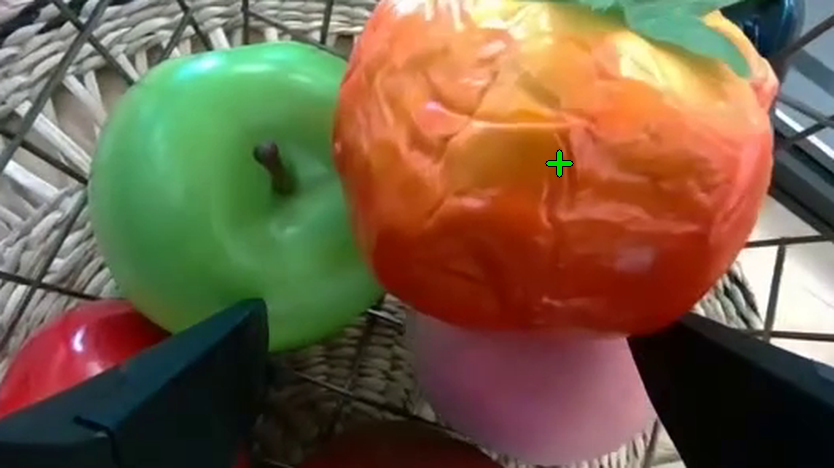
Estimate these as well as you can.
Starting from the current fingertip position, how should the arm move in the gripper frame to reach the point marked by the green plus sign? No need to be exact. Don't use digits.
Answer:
Right by one centimetre, up by four centimetres and back by three centimetres.
